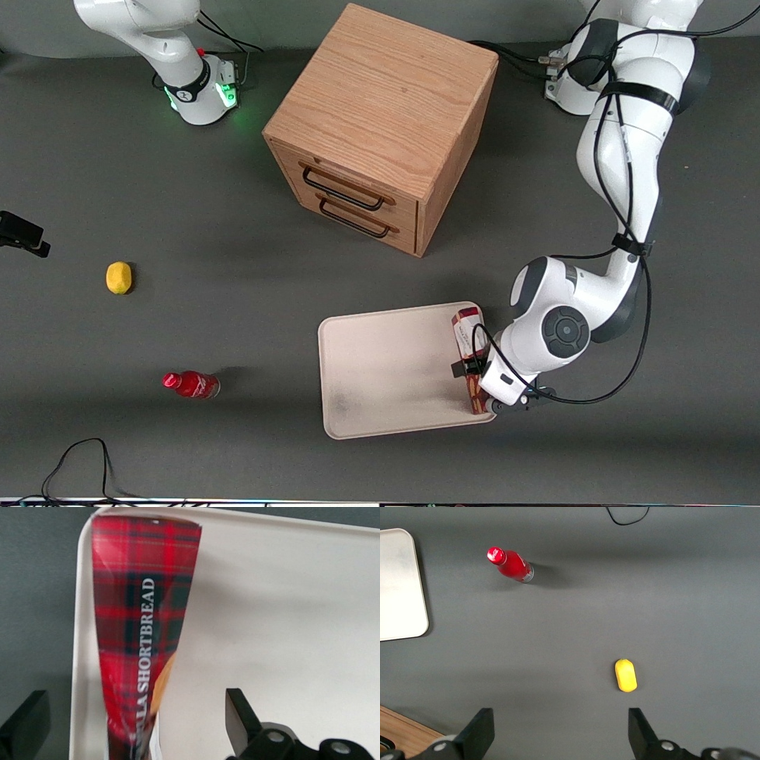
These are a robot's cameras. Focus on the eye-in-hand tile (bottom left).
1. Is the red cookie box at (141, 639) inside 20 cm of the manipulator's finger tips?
yes
